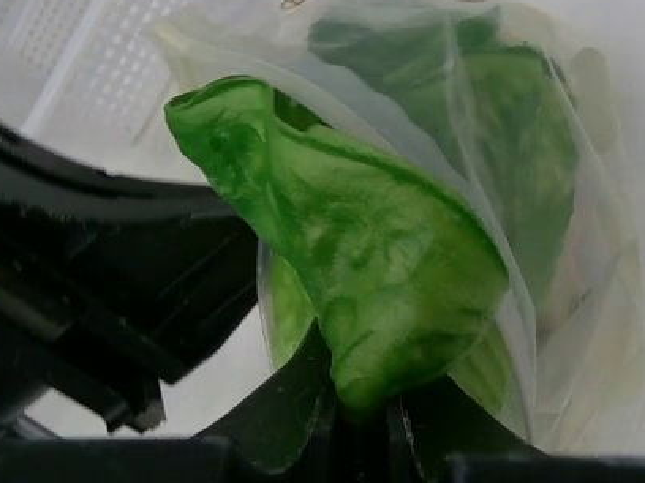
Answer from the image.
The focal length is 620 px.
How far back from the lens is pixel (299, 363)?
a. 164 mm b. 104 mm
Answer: b. 104 mm
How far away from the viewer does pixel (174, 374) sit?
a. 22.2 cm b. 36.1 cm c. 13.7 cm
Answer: a. 22.2 cm
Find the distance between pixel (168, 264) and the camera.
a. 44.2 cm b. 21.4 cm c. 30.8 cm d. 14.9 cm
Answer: b. 21.4 cm
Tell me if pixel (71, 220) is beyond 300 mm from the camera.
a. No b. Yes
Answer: a. No
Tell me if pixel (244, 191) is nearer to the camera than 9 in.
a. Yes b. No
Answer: a. Yes
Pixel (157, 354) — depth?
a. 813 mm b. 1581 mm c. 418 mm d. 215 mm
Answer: d. 215 mm
